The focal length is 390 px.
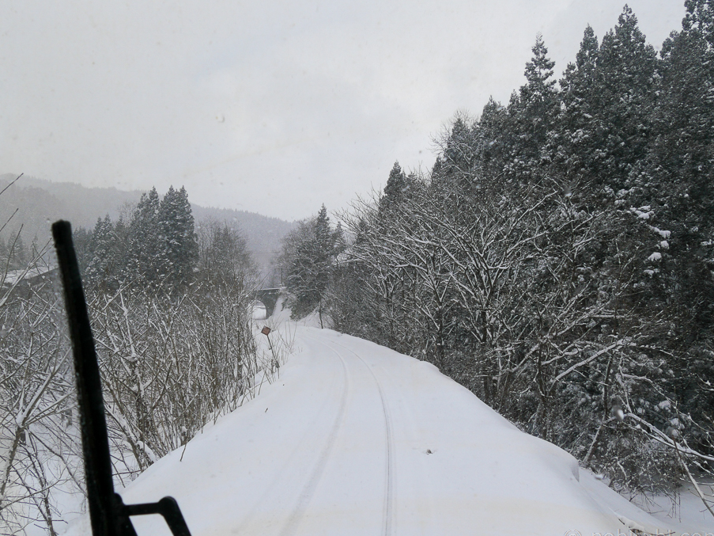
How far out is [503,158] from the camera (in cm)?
2231

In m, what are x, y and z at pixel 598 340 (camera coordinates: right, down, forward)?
(7.32, 2.17, 12.10)

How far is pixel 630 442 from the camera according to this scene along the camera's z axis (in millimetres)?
11773

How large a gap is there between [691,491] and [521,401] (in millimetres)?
4766

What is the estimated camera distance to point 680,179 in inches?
606

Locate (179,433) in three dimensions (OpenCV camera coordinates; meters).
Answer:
(-2.62, 2.44, 5.72)

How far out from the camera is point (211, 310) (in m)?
8.13

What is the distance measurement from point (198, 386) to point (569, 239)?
12682 mm

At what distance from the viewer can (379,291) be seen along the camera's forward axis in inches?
912

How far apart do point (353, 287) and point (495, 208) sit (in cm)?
1905

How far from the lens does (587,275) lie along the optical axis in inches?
589

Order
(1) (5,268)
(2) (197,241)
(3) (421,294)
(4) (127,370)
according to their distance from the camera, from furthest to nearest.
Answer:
(3) (421,294) > (2) (197,241) > (4) (127,370) > (1) (5,268)

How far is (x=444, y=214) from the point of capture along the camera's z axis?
46.8 feet

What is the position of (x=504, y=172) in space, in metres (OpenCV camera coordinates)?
(7.70, -4.97, 20.33)

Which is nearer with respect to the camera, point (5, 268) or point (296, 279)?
point (5, 268)

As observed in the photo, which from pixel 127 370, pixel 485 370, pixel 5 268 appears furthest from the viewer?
pixel 485 370

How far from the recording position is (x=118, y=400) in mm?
4357

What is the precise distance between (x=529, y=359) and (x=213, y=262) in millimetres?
9898

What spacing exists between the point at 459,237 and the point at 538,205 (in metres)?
3.27

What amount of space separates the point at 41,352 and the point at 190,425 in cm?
449

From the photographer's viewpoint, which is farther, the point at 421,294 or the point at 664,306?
the point at 421,294

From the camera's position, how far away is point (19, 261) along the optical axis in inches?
52.1
